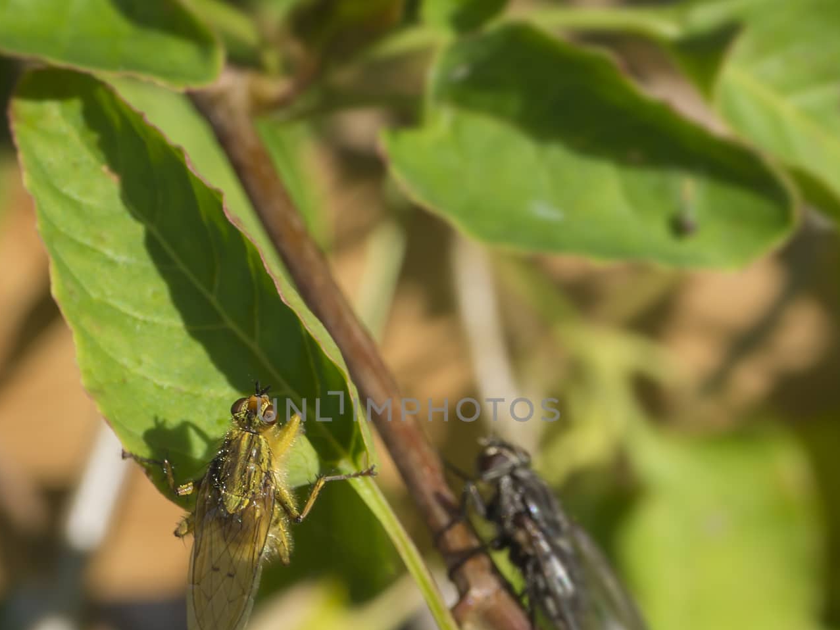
Question: Report the depth value at the green leaf seen at (166,285). A rough figure will do.
Answer: 5cm

Question: Straight-line distance, the green leaf seen at (166,285) to the yellow dung fly seen at (241,517)? A rough figure will do.
Answer: 2cm

